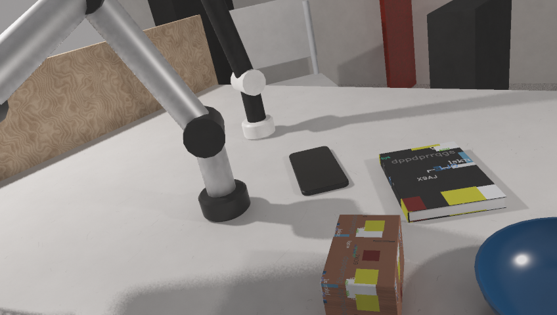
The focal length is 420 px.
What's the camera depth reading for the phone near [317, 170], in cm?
68.1 centimetres
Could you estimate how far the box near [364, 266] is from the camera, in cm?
37.6 centimetres
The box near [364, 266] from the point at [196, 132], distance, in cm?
29.1 centimetres
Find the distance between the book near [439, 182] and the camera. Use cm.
56.2 centimetres
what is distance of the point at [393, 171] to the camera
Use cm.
61.4 centimetres
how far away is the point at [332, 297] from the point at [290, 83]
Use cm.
177.2 centimetres
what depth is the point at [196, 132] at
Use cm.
55.6 centimetres
